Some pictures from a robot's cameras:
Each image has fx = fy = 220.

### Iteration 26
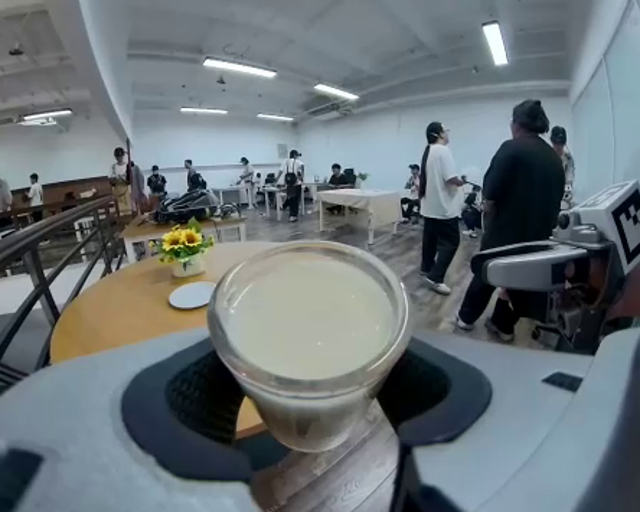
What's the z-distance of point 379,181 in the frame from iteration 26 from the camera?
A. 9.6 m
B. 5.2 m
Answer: B

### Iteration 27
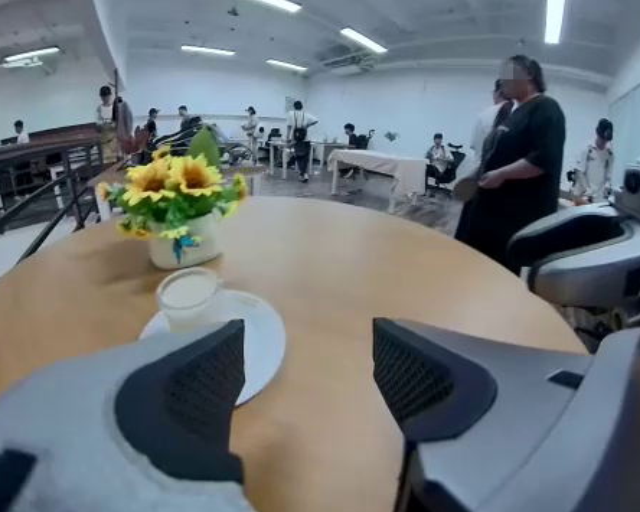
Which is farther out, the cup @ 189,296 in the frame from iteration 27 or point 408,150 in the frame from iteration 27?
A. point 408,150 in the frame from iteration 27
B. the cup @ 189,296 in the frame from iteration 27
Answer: A
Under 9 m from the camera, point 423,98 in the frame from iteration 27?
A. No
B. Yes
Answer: B
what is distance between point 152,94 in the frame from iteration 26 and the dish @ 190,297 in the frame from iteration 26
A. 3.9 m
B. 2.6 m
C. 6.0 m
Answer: C
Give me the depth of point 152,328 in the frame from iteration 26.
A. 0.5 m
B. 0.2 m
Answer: A
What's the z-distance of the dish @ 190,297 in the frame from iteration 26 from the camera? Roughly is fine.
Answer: 0.6 m
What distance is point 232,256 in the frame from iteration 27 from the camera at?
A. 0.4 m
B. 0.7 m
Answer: A
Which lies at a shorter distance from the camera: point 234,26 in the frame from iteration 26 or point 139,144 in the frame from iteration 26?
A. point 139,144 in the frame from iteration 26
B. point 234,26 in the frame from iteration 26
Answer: B
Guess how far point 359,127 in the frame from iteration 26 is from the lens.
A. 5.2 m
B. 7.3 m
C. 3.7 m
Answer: A
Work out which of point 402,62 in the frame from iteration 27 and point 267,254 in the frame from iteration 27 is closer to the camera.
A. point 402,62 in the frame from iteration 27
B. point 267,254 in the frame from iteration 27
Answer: B
